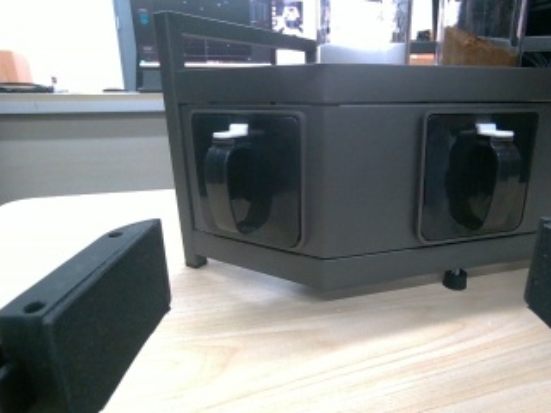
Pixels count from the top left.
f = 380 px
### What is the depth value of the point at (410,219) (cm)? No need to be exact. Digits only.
19

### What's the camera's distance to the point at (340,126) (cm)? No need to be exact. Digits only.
17

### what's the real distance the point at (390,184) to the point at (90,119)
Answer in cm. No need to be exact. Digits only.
146

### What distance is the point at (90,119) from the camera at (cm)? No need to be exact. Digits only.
142

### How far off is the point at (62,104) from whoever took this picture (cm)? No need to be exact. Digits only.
134

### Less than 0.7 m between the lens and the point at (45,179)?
no

